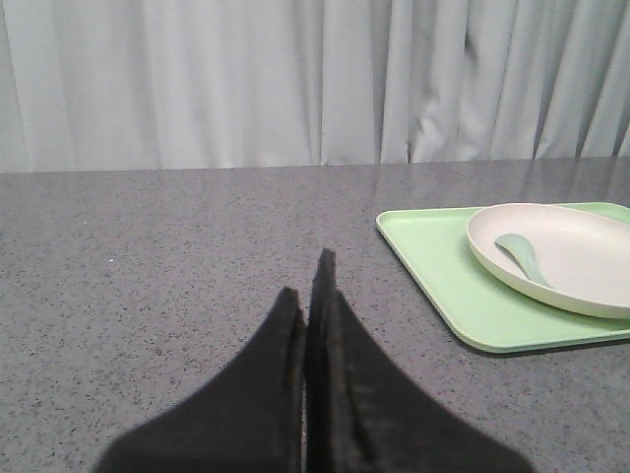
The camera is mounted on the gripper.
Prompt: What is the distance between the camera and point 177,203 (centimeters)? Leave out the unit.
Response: 65.3

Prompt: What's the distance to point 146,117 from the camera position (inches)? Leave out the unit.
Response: 28.9

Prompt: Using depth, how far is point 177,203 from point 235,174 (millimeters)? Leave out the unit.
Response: 137

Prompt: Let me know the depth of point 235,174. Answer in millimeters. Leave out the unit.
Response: 767

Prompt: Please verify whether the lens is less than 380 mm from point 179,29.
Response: no

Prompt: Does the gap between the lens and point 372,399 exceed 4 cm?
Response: yes

